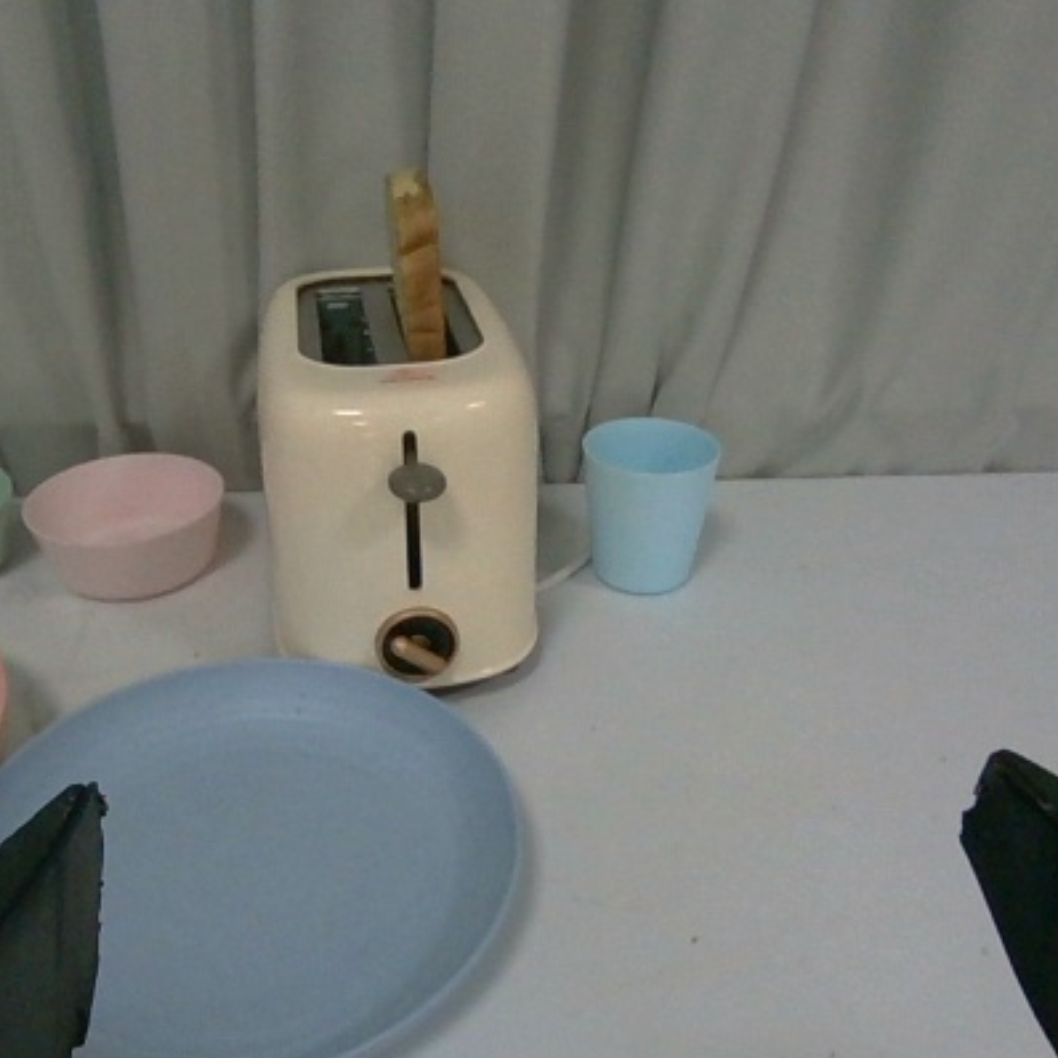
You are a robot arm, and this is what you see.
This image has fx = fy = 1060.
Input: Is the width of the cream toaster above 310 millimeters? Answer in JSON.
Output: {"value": false}
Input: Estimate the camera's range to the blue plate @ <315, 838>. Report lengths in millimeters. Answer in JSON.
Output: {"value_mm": 449}
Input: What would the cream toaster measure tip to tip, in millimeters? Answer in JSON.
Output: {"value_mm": 181}
